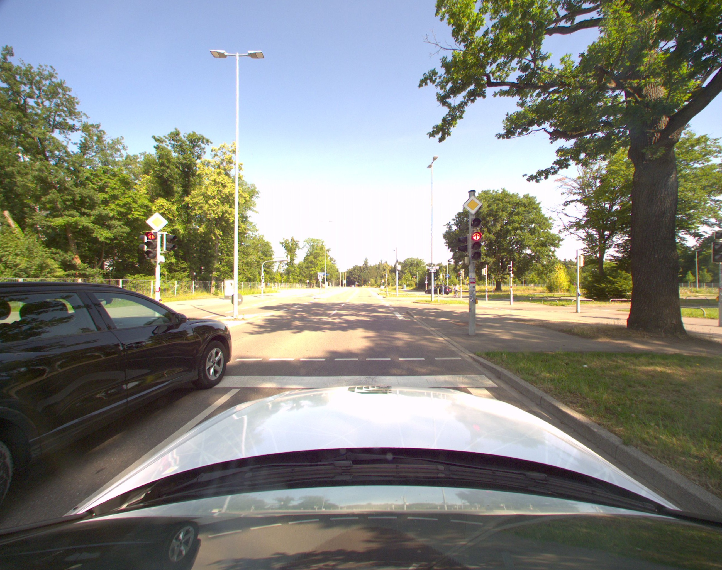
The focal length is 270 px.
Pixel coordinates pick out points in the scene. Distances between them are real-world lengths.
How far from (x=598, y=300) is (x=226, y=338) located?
95.1 ft

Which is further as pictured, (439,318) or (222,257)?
(222,257)

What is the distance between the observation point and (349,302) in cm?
2424

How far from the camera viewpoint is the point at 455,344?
6.78m

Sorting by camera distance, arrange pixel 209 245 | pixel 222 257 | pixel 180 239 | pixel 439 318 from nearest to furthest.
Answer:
1. pixel 439 318
2. pixel 180 239
3. pixel 209 245
4. pixel 222 257

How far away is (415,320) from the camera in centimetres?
1165

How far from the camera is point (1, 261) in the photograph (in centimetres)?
1821

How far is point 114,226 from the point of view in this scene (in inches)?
949

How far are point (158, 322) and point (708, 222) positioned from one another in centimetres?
3485

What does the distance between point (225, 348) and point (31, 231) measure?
104 ft

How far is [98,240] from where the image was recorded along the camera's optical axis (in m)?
25.5

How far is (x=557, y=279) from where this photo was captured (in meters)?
43.4

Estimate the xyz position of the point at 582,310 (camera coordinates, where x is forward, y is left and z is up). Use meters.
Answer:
(16.50, -13.19, -1.61)

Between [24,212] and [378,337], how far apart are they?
37083 millimetres

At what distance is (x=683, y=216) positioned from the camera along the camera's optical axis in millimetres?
21553

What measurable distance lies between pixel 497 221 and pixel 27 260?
54207 mm

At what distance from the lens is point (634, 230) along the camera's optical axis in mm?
7482

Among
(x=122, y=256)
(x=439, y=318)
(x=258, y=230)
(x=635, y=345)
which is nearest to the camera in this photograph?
(x=635, y=345)

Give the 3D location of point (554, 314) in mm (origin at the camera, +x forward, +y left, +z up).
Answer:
(13863, -9671, -1549)

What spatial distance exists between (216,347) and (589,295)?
98.1 ft

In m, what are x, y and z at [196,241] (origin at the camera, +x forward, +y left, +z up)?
(35.52, 22.25, 5.41)

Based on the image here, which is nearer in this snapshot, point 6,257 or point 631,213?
point 631,213

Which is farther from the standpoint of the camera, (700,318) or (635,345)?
(700,318)
